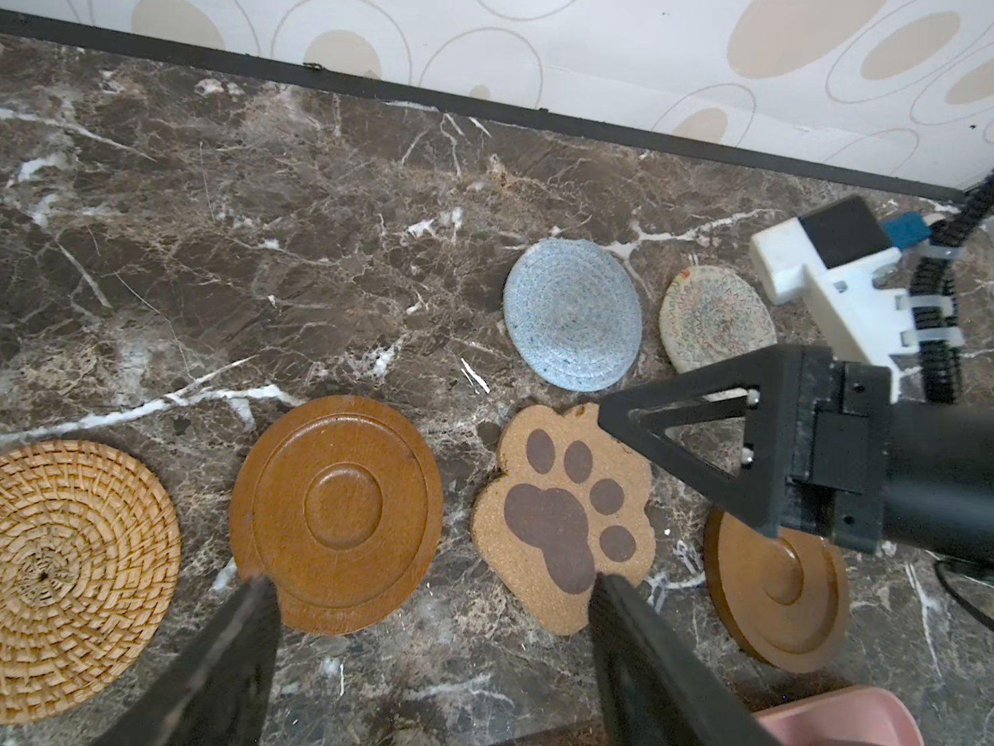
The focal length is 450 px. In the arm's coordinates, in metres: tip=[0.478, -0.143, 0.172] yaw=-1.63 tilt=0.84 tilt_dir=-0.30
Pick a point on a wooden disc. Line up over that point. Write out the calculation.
Wooden disc: pixel (337, 515)
Spot straight below the gripper: (353, 556)
Offset right in the picture: about -0.008 m
Offset up in the picture: about 0.019 m
Picture right, in the arm's axes = (cos(yaw), sin(yaw)) = (cos(-1.63), sin(-1.63)) = (-0.059, -0.998)
Picture up, in the arm's axes = (-sin(yaw), cos(yaw)) = (0.998, -0.059)
Move = offset right * picture right + offset up * picture up = -0.008 * (-0.059, -0.998) + 0.019 * (0.998, -0.059) = (0.019, 0.007) m
Goal = tip + move = (0.478, -0.143) + (0.019, 0.007) = (0.497, -0.136) m
Distance to move = sqrt(0.019^2 + 0.007^2) = 0.02025 m
Already lined up (within 0.02 m)? 0.02025 >= 0.02, so no
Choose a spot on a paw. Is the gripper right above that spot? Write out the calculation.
Paw: pixel (560, 515)
Spot straight below the gripper: (353, 556)
Offset right in the picture: about 0.122 m
Offset up in the picture: about 0.018 m
Picture right, in the arm's axes = (cos(yaw), sin(yaw)) = (cos(-1.63), sin(-1.63)) = (-0.059, -0.998)
Picture up, in the arm's axes = (-sin(yaw), cos(yaw)) = (0.998, -0.059)
Move = offset right * picture right + offset up * picture up = 0.122 * (-0.059, -0.998) + 0.018 * (0.998, -0.059) = (0.011, -0.123) m
Goal = tip + move = (0.478, -0.143) + (0.011, -0.123) = (0.489, -0.266) m
Distance to move = sqrt(0.011^2 + (-0.123)^2) = 0.123 m
Lined up (within 0.02 m)? 0.123 >= 0.02, so no
